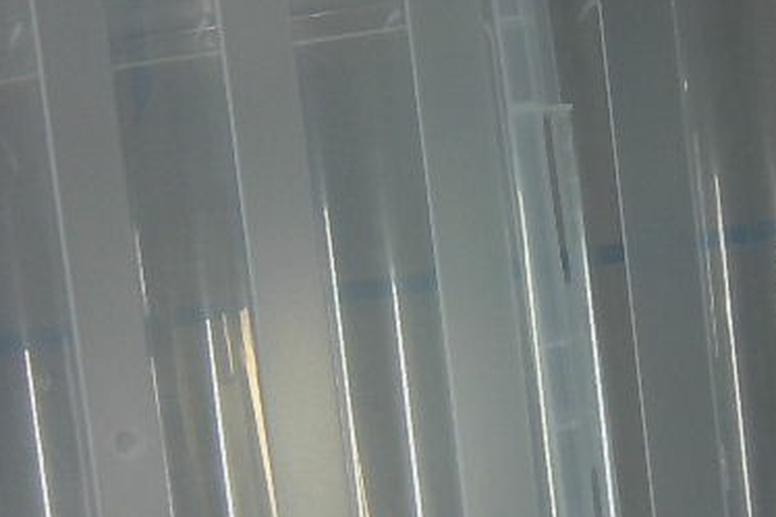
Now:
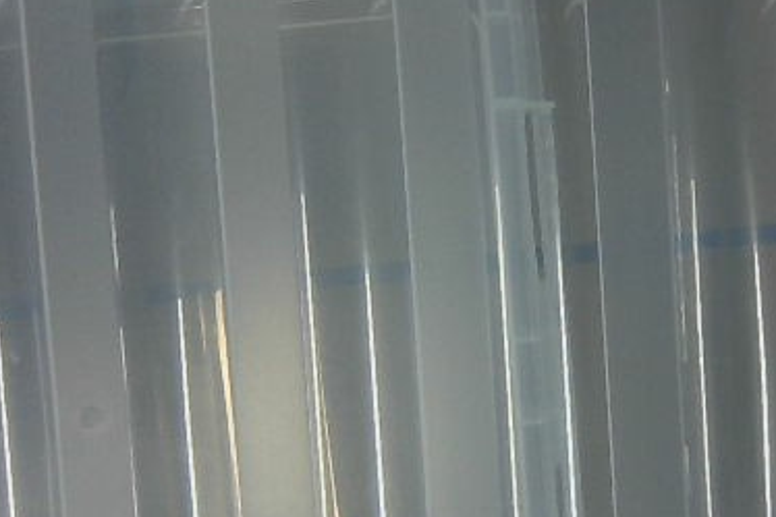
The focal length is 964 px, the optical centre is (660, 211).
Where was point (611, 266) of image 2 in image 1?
[637, 267]
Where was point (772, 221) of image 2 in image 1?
out of view
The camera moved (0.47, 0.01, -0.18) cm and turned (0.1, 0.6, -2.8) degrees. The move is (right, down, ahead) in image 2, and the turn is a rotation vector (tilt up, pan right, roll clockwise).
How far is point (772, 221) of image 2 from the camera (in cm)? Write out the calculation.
Match in image 1: out of view, so can't triangulate
Estimated depth ≈ 32.1 cm
